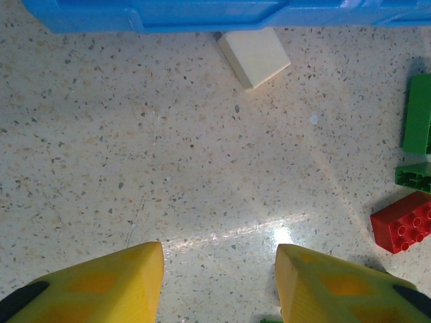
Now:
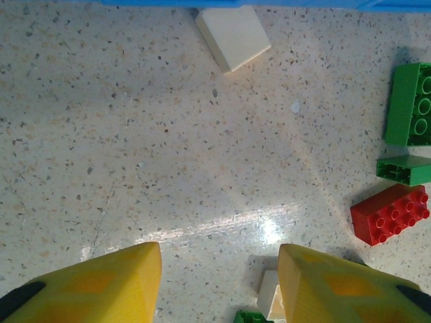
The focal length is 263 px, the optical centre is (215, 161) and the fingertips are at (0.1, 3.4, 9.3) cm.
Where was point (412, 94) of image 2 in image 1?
[429, 102]
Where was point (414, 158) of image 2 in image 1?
out of view
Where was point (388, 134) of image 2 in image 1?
[405, 143]
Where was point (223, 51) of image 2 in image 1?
[245, 70]
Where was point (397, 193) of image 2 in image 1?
[417, 201]
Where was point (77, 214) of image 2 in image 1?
[109, 227]
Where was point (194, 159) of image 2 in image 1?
[218, 172]
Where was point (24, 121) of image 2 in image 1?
[62, 141]
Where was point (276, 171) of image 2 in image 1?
[296, 181]
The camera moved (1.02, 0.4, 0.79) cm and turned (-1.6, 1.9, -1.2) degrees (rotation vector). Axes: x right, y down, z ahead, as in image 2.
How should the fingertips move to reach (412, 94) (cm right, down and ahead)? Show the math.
Same point in image 1: (429, 102)
Lens distortion: small
Without the rotation = (429, 102) rotated by (1.6, -1.9, 1.2) degrees = (417, 100)
Shift in y = 100 - 94 = 6 px, too small to triangulate
Estimated depth ≈ 19.9 cm
Right of the camera ≈ 15.1 cm
Down from the camera ≈ -5.1 cm
Offset = (right, down, depth) - fingertips = (15.1, -5.1, 19.9) - (0.1, 3.4, 9.3) = (15.0, -8.5, 10.6) cm
If I closed now, would that point be between the fingertips? no
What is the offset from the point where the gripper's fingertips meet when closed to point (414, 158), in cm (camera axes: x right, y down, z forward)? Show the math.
Same point in image 1: out of view, so can't triangulate
Estimated depth ≈ 22.4 cm
Right of the camera ≈ 17.2 cm
Down from the camera ≈ -0.2 cm
Offset = (right, down, depth) - fingertips = (17.2, -0.2, 22.4) - (0.1, 3.4, 9.3) = (17.1, -3.6, 13.1) cm
If I closed now, would that point be between the fingertips? no
